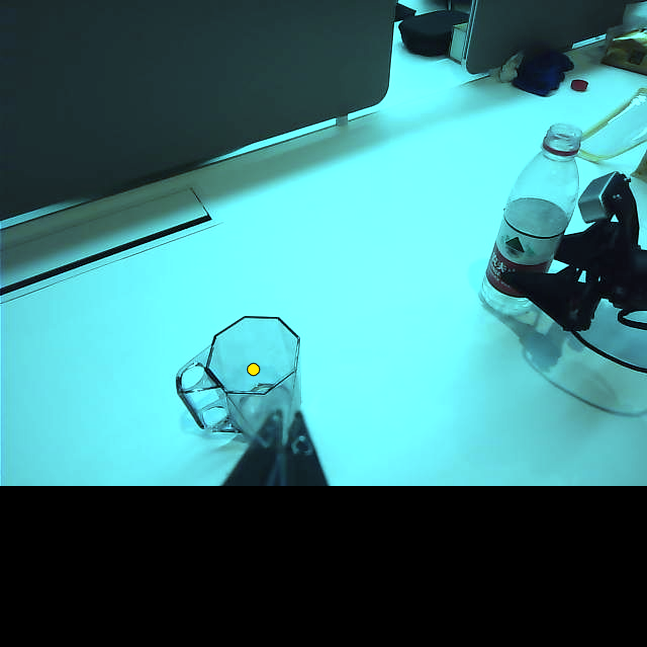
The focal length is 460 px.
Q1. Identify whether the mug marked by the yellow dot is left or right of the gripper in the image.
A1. Left

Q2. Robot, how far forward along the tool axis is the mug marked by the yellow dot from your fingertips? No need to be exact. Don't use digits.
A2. Two hundred eighty-four millimetres

